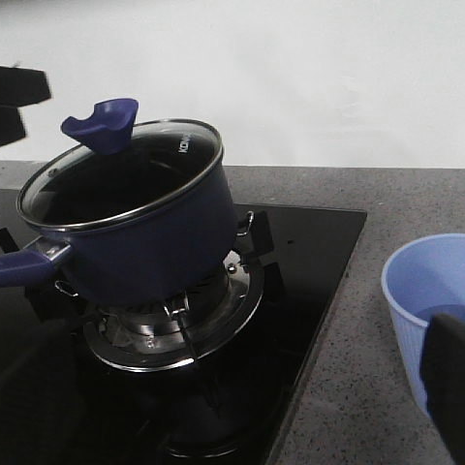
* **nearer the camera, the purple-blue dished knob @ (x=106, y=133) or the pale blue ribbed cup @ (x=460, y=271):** the pale blue ribbed cup
